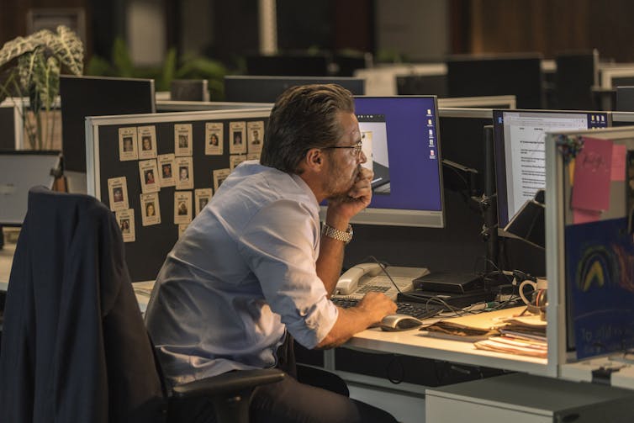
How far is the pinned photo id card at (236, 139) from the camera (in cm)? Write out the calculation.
Endpoints: (237, 121), (238, 154)
Real span ≈ 9.3 cm
Apparent span = √((238 - 237)² + (154 - 121)²) = 33 px
Focal length ≈ 1650 px
Depth = focal length · real span / apparent span = 1650 · 9.3 / 33 = 465.0 cm
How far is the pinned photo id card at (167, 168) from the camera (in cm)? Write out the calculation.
Endpoints: (166, 154), (166, 187)
Real span ≈ 8.9 cm
Apparent span = 187 - 154 = 33 px
Depth = focal length · real span / apparent span = 1650 · 8.9 / 33 = 445.0 cm
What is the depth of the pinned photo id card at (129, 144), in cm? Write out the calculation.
Endpoints: (127, 127), (128, 160)
Real span ≈ 8.7 cm
Apparent span = √((128 - 127)² + (160 - 127)²) = 33 px
Depth = focal length · real span / apparent span = 1650 · 8.7 / 33 = 435.0 cm
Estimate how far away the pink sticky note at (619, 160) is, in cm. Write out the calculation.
Endpoints: (619, 144), (617, 181)
Real span ≈ 7.2 cm
Apparent span = √((619 - 617)² + (181 - 144)²) = 37 px
Depth = focal length · real span / apparent span = 1650 · 7.2 / 37 = 321.1 cm
